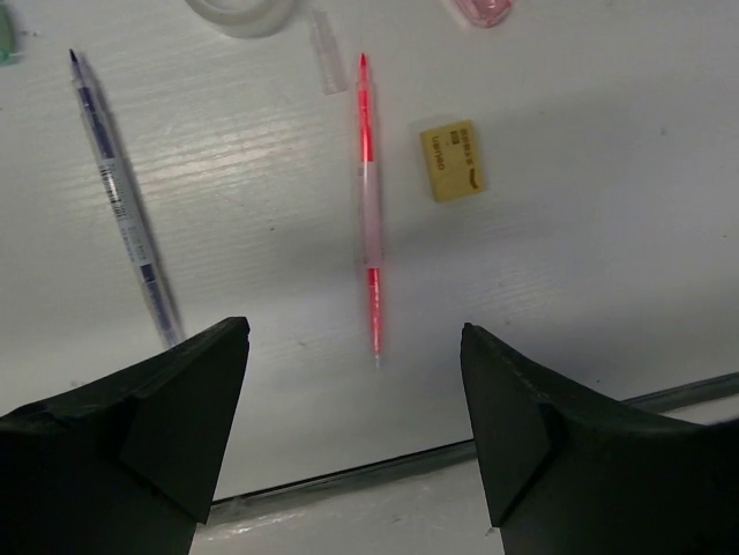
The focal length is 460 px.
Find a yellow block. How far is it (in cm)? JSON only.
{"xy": [452, 161], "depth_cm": 19.8}
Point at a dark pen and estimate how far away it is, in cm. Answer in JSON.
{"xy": [121, 202], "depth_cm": 20.4}
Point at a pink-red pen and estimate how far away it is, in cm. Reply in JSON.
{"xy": [368, 197], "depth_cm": 21.1}
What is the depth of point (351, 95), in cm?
20.0
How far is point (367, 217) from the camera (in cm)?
21.3
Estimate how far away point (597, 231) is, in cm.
22.2
